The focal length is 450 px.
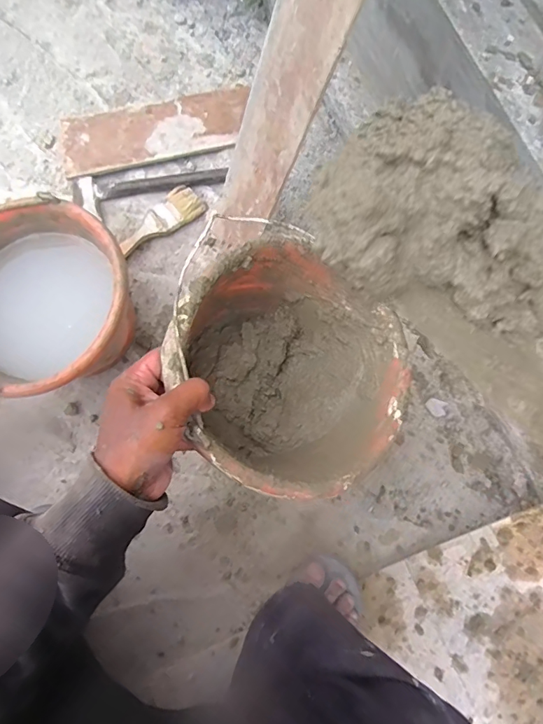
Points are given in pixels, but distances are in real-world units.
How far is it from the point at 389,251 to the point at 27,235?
23.65 inches

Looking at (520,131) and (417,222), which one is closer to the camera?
(417,222)

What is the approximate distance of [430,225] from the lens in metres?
0.149

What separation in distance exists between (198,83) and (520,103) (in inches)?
21.57

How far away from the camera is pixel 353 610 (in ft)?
1.886

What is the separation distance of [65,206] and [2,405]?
13.06 inches

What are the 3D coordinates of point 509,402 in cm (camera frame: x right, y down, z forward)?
(8.0, 1.3, 15.1)

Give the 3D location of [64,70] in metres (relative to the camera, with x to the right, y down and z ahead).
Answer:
(-0.368, -0.519, 0.802)

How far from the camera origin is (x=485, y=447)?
0.635 m

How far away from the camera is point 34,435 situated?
0.665m

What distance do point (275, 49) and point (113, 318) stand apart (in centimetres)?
34.7

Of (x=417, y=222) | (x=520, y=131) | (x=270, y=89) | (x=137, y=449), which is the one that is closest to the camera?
(x=417, y=222)

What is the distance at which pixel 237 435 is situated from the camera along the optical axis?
49.6cm

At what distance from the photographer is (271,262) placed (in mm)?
447

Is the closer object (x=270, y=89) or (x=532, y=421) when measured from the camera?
(x=532, y=421)

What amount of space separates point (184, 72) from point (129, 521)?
2.583 ft

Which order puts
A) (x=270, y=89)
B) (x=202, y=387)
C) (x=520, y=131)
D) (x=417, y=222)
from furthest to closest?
(x=270, y=89)
(x=520, y=131)
(x=202, y=387)
(x=417, y=222)

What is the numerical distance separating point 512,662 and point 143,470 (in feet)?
1.785

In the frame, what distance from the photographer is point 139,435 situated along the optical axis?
0.306 meters

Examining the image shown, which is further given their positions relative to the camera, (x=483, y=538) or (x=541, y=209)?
(x=483, y=538)

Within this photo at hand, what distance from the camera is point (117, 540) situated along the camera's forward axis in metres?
0.319

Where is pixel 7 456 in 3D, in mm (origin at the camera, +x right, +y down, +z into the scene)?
(-388, 139, 661)

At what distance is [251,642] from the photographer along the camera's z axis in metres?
0.461
